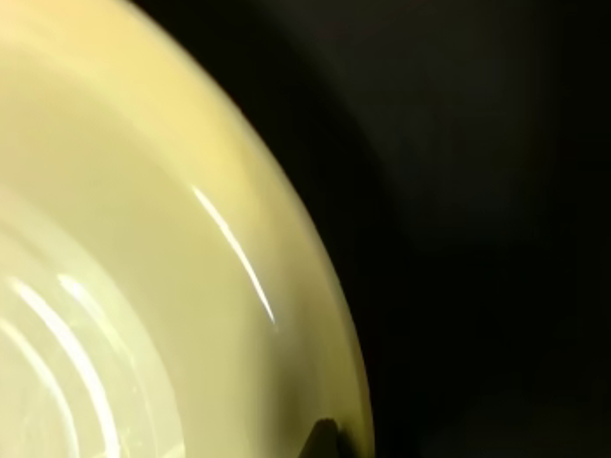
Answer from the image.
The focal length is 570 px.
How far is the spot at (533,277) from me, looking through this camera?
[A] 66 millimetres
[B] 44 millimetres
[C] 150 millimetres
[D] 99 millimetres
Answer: D
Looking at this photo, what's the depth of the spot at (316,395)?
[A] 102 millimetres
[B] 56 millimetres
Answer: A
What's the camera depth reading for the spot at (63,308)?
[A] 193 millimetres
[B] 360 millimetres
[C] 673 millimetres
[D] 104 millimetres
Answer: D
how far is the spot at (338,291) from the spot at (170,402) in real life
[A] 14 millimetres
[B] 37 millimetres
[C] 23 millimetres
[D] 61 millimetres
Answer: B
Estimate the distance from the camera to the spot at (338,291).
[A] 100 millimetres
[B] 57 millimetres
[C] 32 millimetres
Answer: A
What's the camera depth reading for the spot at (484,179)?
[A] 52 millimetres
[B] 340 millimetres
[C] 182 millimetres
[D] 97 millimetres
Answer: D
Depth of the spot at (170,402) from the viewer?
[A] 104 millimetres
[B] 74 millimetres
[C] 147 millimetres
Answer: A
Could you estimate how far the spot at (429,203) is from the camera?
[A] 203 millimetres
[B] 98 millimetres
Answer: B
